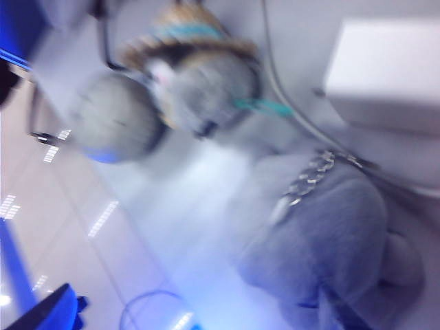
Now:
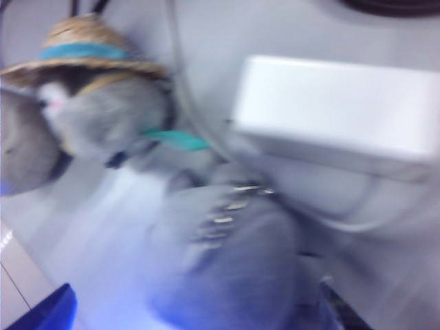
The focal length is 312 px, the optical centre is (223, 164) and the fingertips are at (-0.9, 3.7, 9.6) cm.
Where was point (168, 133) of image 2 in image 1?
[257, 103]
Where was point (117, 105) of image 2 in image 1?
[216, 78]
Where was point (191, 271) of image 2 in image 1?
[276, 226]
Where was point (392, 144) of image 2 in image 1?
out of view
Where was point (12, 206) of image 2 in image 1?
[116, 176]
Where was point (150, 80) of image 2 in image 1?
[243, 60]
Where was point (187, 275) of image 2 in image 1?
[272, 230]
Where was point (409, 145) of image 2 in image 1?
out of view
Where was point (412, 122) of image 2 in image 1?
out of view
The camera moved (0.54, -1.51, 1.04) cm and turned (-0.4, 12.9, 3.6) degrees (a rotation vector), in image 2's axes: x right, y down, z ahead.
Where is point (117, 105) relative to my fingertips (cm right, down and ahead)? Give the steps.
Same point in image 1: (216, 78)
Lens distortion: small
Corrected for the turn = (216, 78) rotated by (0.4, -12.9, -3.6) degrees = (138, 76)
Shift in y = 76 − 105 = -29 px
Pixels from centre = 76 − 164 = -88 px
Depth = (focal length × move down − pixels from centre × move ahead) / shift = (312 × (-1.51) − (-88) × 1.04) / (-29) = (-471.12 − (-91.52)) / (-29) = -379.6 / (-29) = 13.1 cm
Right of the camera = (x − centre x) × depth / focal length = (117 − 223) × 13.1 / 312 = -4.5 cm
Down from the camera = (y − centre y) × depth / focal length = (105 − 164) × 13.1 / 312 = -2.5 cm
Offset = (right, down, depth) − fingertips = (-4.5, -2.5, 13.1) − (-0.9, 3.7, 9.6) = (-3.6, -6.2, 3.5) cm
Is that point where the fingertips would close? no
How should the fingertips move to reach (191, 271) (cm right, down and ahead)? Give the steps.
Same point in image 1: (276, 226)
Lens distortion: small
Corrected for the turn = (276, 226) rotated by (0.4, -12.9, -3.6) degrees = (209, 222)
Shift in y = 222 − 271 = -49 px
Pixels from centre = 222 − 164 = 58 px
Depth = (focal length × move down − pixels from centre × move ahead) / shift = (312 × (-1.51) − 58 × 1.04) / (-49) = (-471.12 − 60.32) / (-49) = -531.44 / (-49) = 10.8 cm
Right of the camera = (x − centre x) × depth / focal length = (191 − 223) × 10.8 / 312 = -1.1 cm
Down from the camera = (y − centre y) × depth / focal length = (271 − 164) × 10.8 / 312 = 3.7 cm
Offset = (right, down, depth) − fingertips = (-1.1, 3.7, 10.8) − (-0.9, 3.7, 9.6) = (-0.2, 0.0, 1.2) cm
Is that point where the fingertips would close? maybe
